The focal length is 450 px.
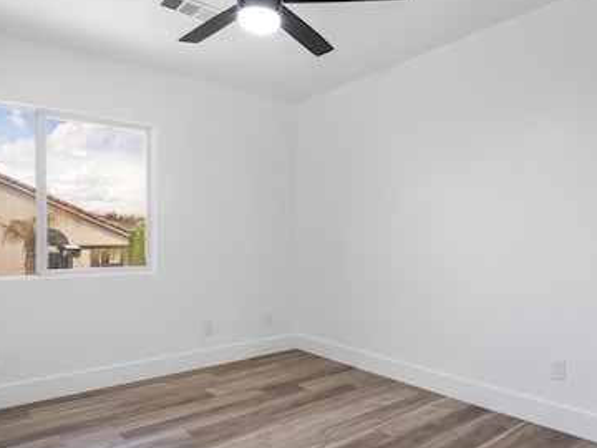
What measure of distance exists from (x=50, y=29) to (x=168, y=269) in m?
1.97

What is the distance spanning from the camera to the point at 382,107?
3.95m

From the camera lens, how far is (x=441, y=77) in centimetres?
342

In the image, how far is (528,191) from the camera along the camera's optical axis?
2834 mm

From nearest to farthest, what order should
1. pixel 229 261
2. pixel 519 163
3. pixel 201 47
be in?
pixel 519 163 → pixel 201 47 → pixel 229 261

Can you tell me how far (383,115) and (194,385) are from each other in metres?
2.76

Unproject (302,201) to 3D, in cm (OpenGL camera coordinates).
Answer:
(7, 23, -486)

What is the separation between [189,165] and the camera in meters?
4.29

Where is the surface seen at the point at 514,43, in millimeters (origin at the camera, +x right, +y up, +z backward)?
(1464, 1207, -2927)

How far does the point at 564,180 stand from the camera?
2.65 metres

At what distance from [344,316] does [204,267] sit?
1.38 m

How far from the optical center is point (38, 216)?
12.2 feet

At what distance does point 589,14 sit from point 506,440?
8.45 ft

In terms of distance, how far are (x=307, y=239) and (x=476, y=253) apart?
2.02 m

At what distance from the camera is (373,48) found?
3.47 metres

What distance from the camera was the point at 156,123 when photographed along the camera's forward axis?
4.13 metres

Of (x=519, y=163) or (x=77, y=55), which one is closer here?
(x=519, y=163)

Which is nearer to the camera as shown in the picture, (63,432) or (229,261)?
(63,432)

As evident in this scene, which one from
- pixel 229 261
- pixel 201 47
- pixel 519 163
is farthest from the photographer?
pixel 229 261

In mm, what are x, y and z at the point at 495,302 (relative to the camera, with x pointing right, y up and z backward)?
(1376, -550, -3001)

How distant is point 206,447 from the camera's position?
266 centimetres

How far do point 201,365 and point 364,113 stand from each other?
2.73 meters

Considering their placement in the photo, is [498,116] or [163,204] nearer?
[498,116]
